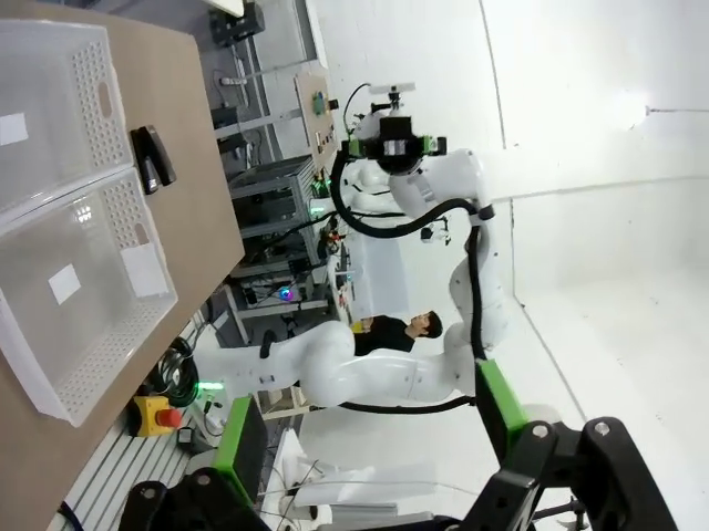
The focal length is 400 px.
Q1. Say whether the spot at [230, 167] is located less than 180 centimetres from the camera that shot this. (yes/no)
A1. no

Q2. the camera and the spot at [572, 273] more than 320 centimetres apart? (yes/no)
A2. yes

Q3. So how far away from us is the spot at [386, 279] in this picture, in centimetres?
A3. 257.0 centimetres

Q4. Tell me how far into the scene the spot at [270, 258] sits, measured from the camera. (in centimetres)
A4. 300.8 centimetres

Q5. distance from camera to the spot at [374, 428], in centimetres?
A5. 323.5 centimetres

